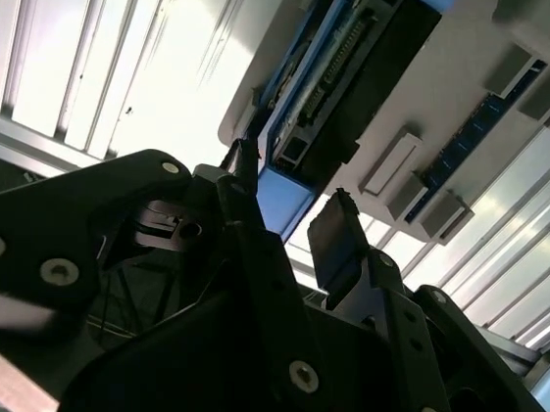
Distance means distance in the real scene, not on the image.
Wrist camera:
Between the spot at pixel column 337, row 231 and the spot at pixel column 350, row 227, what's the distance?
About 0.3 inches, straight-line.
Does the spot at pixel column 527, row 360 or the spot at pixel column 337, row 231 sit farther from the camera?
The spot at pixel column 527, row 360 sits farther back.
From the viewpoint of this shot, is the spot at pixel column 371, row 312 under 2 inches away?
No.
